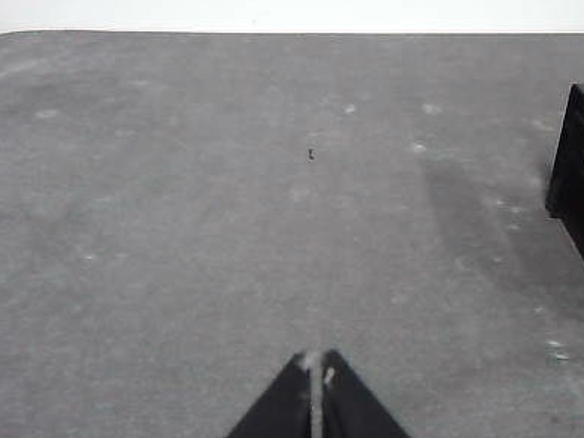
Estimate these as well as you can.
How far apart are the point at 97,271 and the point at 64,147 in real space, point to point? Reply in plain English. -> approx 160 millimetres
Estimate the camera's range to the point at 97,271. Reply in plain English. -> Roughly 357 millimetres.
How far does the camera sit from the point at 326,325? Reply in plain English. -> Roughly 317 millimetres.
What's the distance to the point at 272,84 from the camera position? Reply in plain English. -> 580 millimetres, roughly.
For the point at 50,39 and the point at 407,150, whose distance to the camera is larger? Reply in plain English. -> The point at 50,39 is more distant.
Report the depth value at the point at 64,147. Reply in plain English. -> I'd say 485 millimetres.
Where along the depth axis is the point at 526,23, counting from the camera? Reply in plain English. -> Approximately 696 millimetres.
